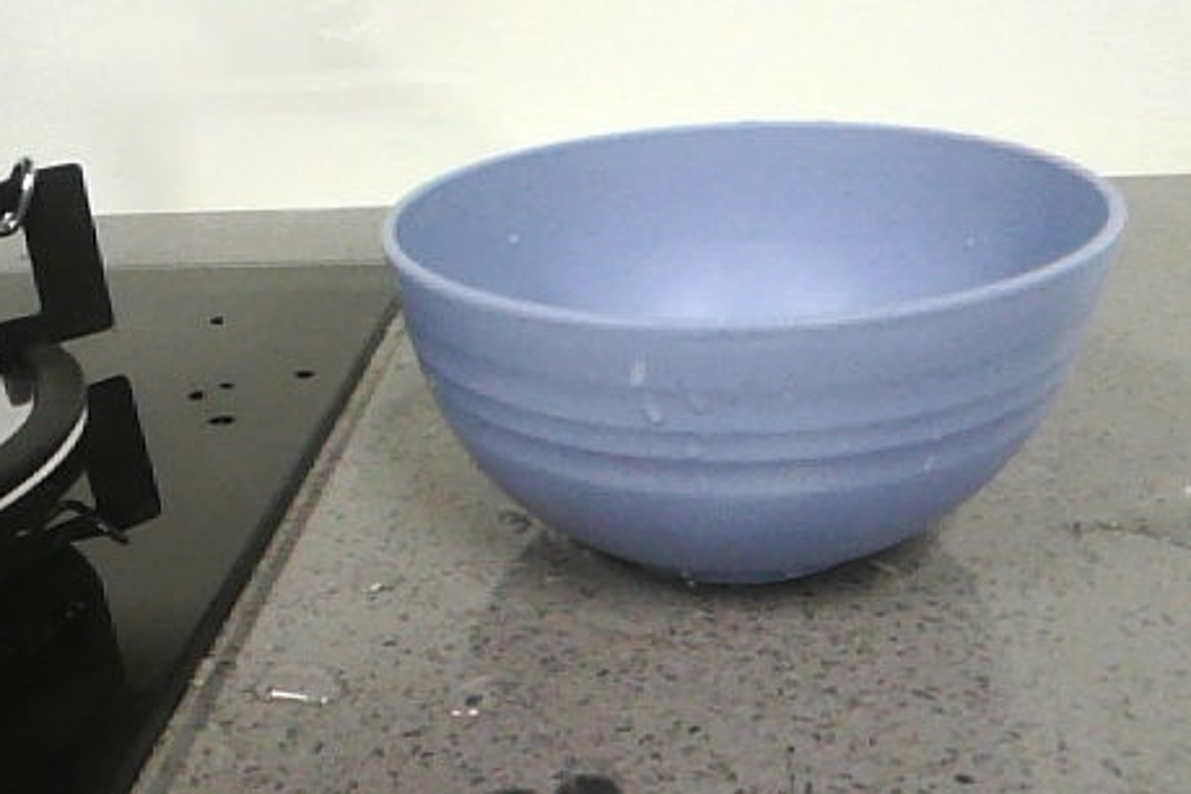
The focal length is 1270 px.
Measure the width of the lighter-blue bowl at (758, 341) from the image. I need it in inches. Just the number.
4.7
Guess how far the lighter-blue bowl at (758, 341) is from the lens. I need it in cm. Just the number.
20.1
